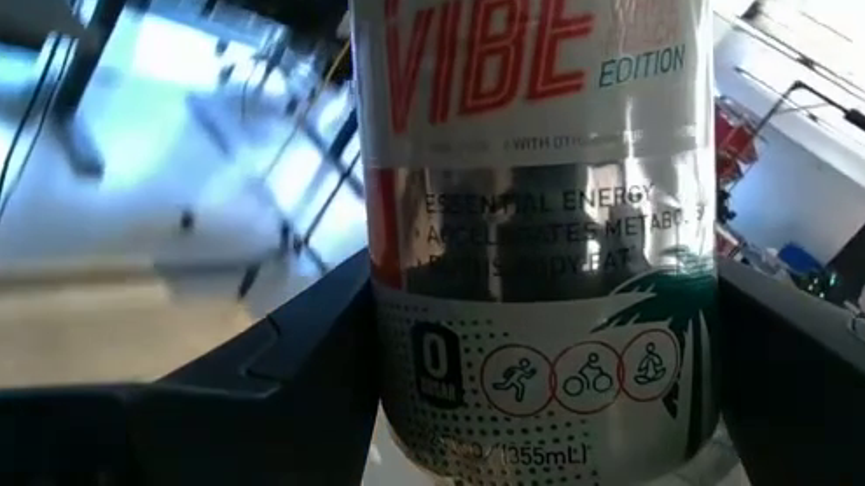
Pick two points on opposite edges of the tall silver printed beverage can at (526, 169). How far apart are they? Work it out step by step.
Physical span ≈ 4.9 cm
Edge pixels: (367, 173), (711, 165)
Span in the image = sqrt((711 - 367)^2 + (173 - 165)^2) = 344 px
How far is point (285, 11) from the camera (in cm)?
216.0
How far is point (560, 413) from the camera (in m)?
0.073
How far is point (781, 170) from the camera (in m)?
3.918
